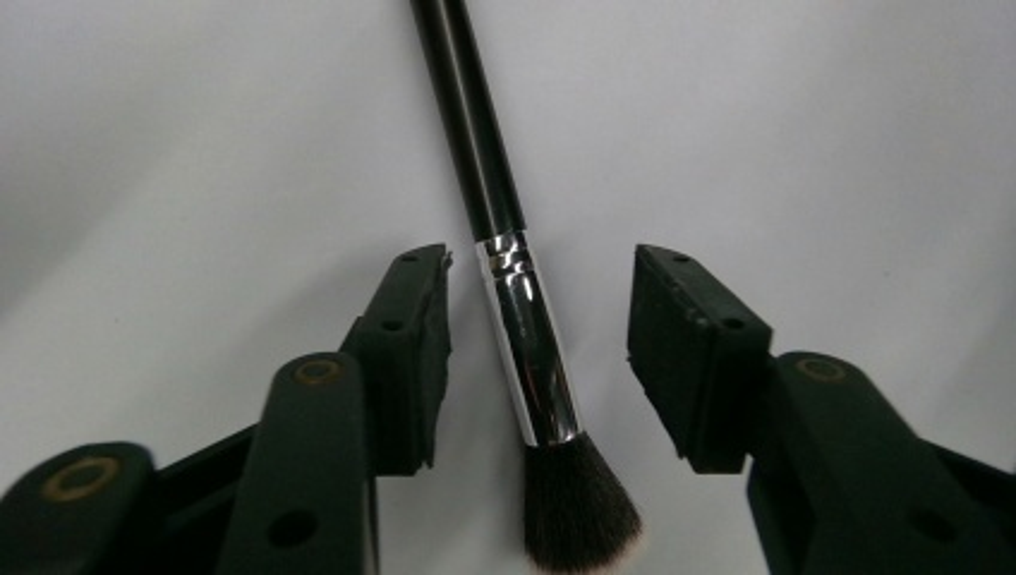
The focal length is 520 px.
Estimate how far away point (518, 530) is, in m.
0.122
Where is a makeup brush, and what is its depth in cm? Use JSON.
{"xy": [583, 523], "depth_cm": 10.7}
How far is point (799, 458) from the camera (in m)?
0.061
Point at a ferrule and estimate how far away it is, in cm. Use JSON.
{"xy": [521, 305], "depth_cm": 11.1}
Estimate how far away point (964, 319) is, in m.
0.146
